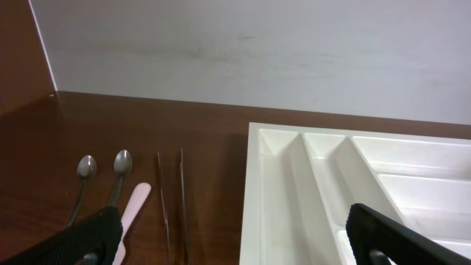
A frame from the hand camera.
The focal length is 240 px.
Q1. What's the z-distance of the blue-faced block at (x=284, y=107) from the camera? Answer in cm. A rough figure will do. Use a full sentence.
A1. I can't find the blue-faced block in this picture.

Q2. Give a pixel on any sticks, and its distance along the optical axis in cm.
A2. (x=183, y=199), 33 cm

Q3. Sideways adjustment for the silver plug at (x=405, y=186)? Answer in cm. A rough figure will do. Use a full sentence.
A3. I don't see any silver plug in this image.

